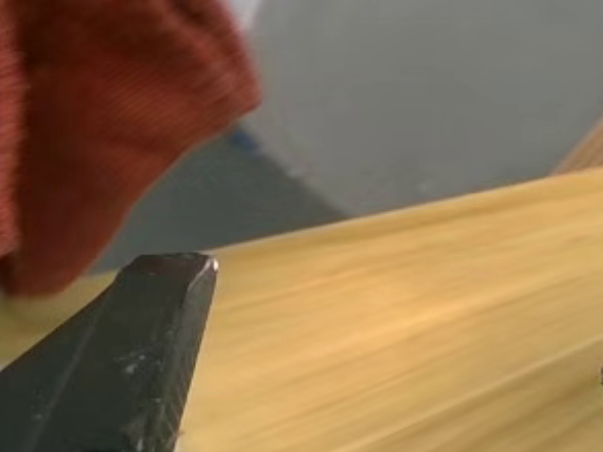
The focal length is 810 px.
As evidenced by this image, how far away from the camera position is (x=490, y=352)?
35.6 cm

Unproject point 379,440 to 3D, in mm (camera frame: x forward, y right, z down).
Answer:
(315, 31, 85)

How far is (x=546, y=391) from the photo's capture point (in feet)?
1.134

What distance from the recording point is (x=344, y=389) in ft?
1.083

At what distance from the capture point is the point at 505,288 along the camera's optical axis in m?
0.387

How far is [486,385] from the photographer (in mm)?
342

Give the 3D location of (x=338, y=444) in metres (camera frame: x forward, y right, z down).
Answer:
(0.311, 0.014, 0.085)

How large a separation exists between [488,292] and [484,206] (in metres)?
0.063

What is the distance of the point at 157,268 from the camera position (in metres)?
0.089

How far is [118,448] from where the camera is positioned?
6.3 centimetres

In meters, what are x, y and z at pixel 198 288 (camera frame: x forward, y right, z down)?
(0.090, -0.011, 0.007)

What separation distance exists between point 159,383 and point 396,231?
1.110 feet

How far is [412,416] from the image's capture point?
12.83 inches

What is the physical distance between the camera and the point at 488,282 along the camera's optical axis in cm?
38.8
